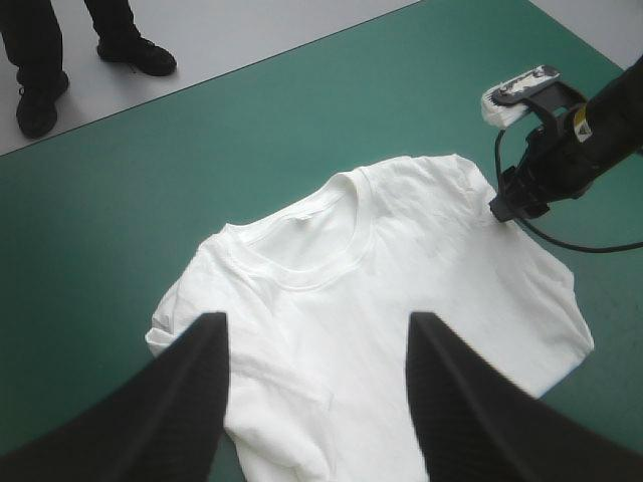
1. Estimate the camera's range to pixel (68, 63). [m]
Approx. 1.783 m.
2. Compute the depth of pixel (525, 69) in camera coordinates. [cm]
Approx. 71.4 cm.
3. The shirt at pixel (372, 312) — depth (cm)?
Approx. 49.5 cm.
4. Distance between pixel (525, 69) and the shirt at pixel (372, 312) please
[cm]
Approx. 44.7 cm.
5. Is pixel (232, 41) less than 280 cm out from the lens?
Yep.
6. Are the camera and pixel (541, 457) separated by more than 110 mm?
Nope.
